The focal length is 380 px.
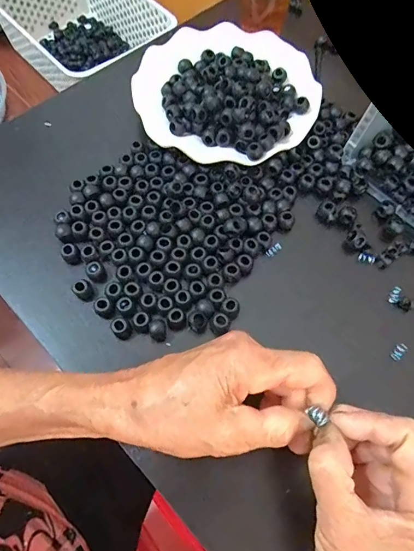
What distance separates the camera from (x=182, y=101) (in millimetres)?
364

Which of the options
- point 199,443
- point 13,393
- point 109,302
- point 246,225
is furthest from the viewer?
point 246,225

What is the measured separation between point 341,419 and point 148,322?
14.8cm

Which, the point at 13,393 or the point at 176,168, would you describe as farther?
the point at 176,168

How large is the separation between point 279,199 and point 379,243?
0.106 meters

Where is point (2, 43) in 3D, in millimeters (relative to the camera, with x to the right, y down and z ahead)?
(-398, -451, 736)

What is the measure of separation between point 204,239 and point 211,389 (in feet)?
0.490

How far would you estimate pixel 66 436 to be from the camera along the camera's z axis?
0.800 feet

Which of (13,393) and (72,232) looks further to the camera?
(72,232)

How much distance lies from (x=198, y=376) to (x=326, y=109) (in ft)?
1.029

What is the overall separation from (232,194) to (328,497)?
0.237 m

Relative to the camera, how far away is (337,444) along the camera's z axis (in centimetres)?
20.7

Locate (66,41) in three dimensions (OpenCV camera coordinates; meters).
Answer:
(-0.267, -0.444, 0.717)

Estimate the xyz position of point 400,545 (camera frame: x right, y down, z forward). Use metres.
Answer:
(0.095, 0.134, 0.187)

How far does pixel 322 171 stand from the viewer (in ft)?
1.164

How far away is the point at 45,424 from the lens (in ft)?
0.778

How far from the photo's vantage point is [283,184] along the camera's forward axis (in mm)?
349

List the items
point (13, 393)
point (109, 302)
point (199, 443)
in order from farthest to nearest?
1. point (109, 302)
2. point (13, 393)
3. point (199, 443)

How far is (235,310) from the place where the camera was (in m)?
0.297

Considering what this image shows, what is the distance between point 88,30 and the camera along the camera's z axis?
734 millimetres

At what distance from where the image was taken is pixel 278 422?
21.1 centimetres

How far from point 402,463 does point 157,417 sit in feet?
0.436

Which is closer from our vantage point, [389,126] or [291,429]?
[291,429]
